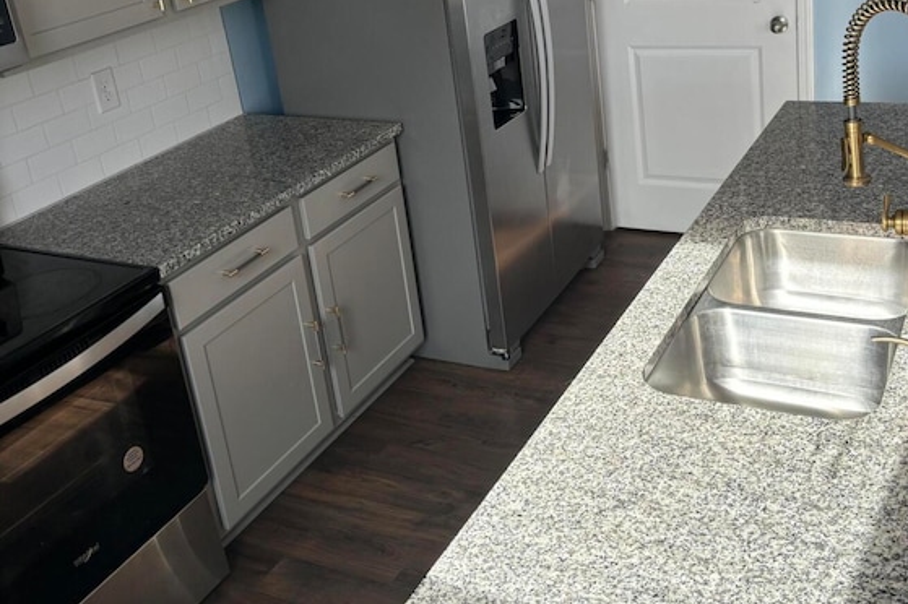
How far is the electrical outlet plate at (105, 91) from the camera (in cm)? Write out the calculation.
Opposite edges: (100, 70), (110, 112)
Physical size ≈ 12.1 cm
Size in the image = √((110 - 100)² + (112 - 70)²) = 43 px
Focal length ≈ 1060 px
Depth = focal length · physical size / size in the image = 1060 · 12.1 / 43 = 298.3 cm
